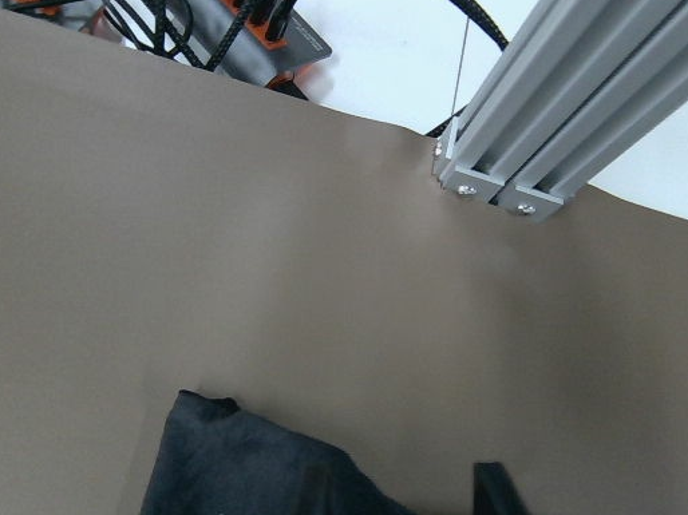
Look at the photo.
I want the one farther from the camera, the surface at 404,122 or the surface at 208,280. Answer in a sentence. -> The surface at 404,122 is more distant.
